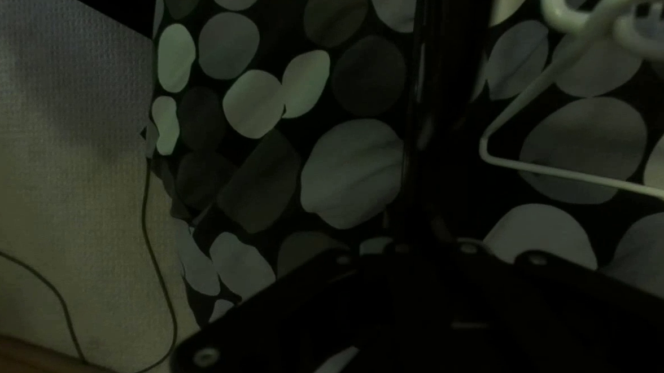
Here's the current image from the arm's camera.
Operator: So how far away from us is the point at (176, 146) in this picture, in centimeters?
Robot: 37.0
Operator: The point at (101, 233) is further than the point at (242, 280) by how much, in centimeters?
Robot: 85.7
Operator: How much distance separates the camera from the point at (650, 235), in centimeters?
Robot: 27.5
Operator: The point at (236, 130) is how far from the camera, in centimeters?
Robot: 34.4
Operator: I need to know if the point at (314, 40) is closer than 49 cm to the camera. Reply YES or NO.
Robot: YES
